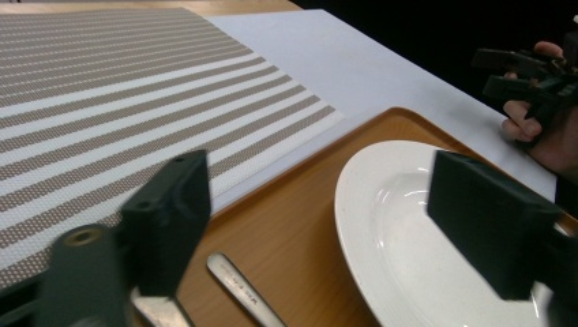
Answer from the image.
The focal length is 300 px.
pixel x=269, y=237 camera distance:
19.9 centimetres
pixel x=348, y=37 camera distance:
55.6 centimetres
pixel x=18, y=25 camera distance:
28.4 centimetres
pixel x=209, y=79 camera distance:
31.6 centimetres
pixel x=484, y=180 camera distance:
7.8 centimetres
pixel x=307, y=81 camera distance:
38.1 centimetres
